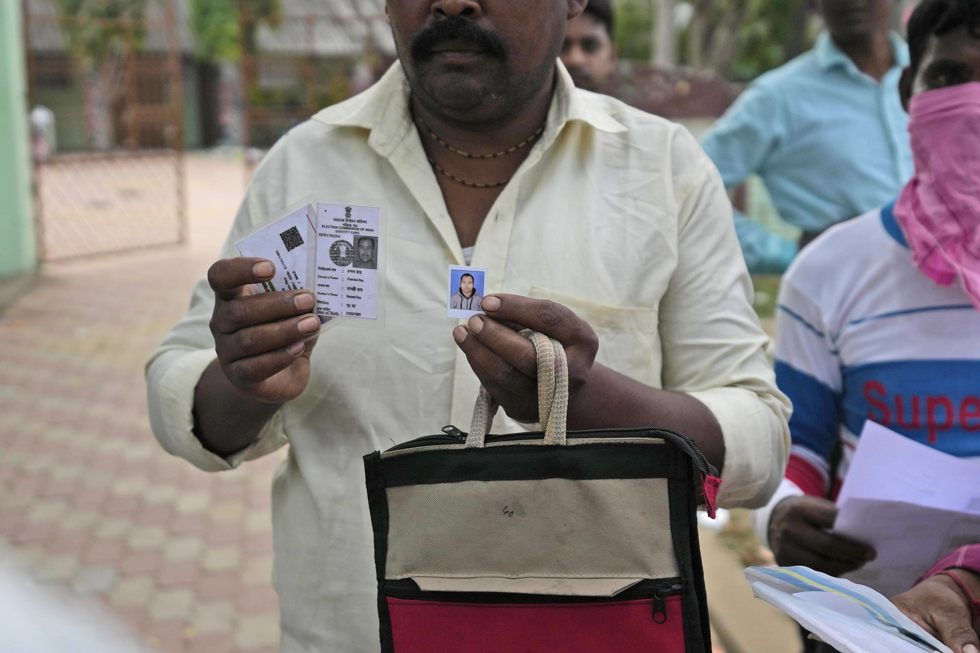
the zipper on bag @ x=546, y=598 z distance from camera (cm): 96
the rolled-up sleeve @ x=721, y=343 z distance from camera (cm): 114
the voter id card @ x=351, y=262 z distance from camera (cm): 104
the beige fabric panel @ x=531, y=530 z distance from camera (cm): 96
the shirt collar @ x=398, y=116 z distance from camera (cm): 117
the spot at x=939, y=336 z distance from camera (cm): 125
